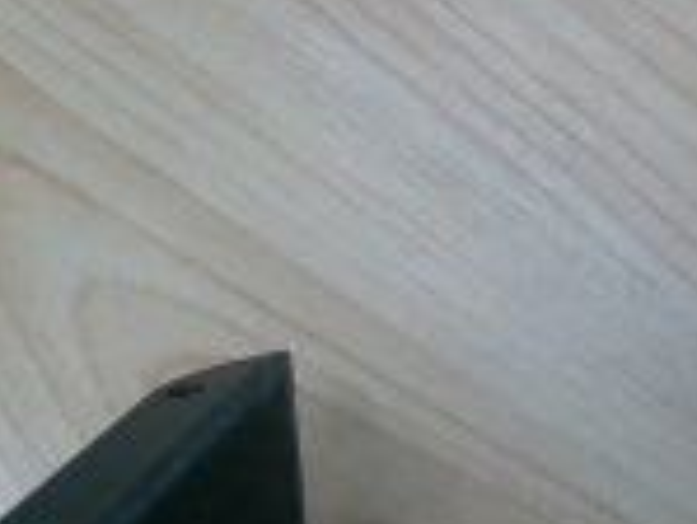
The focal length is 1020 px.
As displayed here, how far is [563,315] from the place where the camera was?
113 mm

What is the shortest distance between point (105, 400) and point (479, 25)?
0.068 m

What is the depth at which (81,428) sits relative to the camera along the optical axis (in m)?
0.119

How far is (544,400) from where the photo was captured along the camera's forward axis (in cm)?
10.8

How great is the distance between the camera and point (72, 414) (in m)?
0.120

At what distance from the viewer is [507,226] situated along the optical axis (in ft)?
0.398

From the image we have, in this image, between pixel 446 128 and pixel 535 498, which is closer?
pixel 535 498

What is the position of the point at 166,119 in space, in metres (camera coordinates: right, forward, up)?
(-0.022, 0.142, 0.018)

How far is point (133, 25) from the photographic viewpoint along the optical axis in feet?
0.502

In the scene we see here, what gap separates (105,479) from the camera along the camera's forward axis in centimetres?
7.4

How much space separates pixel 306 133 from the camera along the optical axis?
13.6cm

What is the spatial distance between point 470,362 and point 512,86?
0.133 feet

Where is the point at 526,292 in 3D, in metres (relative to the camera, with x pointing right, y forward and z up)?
(0.020, 0.116, -0.003)

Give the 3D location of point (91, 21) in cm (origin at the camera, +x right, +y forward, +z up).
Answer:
(-3.3, 15.5, 3.2)

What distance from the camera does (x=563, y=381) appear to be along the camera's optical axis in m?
0.109

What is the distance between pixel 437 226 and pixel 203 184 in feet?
0.099
